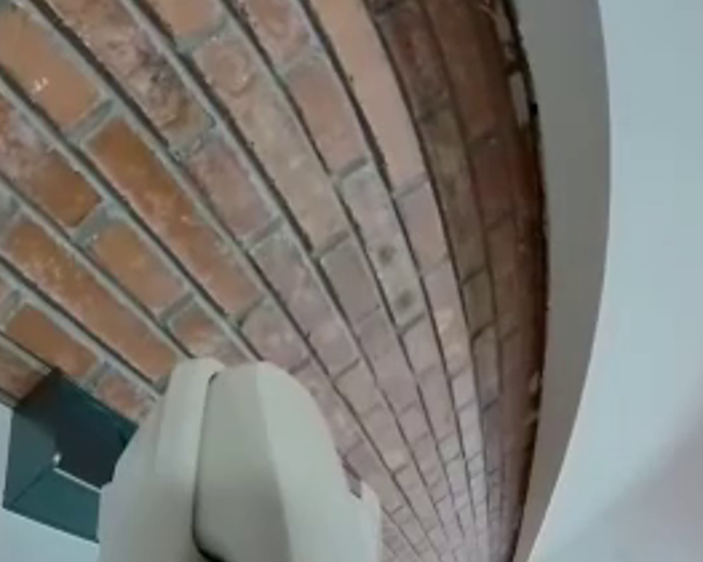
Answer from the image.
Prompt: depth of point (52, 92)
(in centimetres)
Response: It's roughly 28.0 cm from the lens.

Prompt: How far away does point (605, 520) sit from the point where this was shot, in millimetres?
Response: About 2236 mm from the camera.

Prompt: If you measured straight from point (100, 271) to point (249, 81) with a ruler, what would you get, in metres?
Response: Roughly 0.221 m in a straight line.

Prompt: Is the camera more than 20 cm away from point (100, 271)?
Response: Yep.

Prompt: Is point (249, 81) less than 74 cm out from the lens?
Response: Yep.

